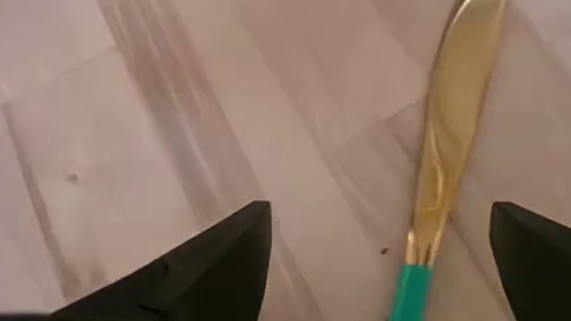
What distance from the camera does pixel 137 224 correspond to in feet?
0.51

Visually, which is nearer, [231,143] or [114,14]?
[231,143]

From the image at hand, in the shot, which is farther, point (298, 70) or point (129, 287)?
point (298, 70)

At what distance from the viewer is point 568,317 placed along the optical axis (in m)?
0.07

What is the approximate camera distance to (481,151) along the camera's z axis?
0.461 feet

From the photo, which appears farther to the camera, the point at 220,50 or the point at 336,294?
the point at 220,50

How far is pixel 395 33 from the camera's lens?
15.8 centimetres

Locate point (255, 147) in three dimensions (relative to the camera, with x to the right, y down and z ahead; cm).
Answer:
(-1.0, -0.5, 15.5)

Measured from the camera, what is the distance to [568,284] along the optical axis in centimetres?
7.1

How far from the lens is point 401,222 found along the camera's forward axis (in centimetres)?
13.9

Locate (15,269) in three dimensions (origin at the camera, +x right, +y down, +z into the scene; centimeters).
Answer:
(-8.6, 3.5, 15.8)

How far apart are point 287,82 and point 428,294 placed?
0.09 metres

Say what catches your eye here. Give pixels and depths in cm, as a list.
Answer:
- teal handle (397,320): 12.8 cm

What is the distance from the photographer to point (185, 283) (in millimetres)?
66

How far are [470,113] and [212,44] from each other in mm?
97

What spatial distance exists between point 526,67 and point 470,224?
0.06 meters

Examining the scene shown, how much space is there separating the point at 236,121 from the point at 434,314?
9.1 centimetres

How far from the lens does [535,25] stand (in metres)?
0.15
